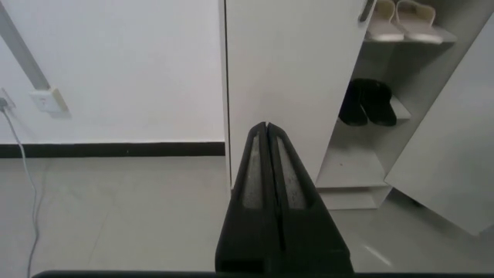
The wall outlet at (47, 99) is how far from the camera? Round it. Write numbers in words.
Seventy-four centimetres

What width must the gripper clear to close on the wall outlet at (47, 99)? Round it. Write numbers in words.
Eight centimetres

